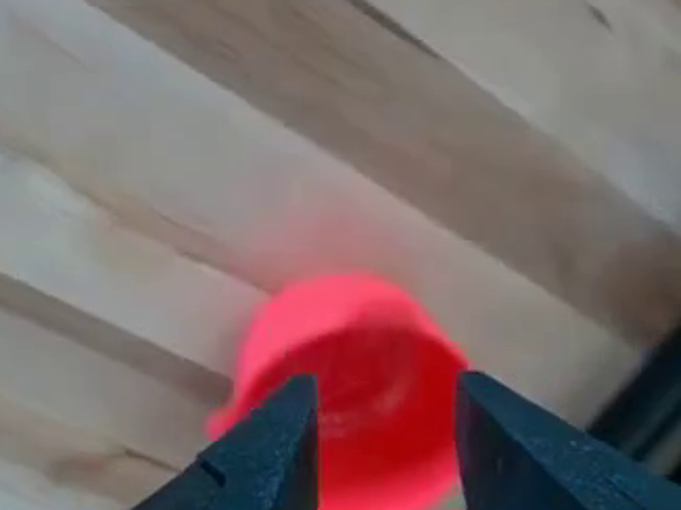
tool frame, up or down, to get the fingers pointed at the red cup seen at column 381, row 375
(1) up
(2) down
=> 2
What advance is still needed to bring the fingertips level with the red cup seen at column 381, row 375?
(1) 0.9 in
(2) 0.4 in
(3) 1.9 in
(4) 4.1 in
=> 4
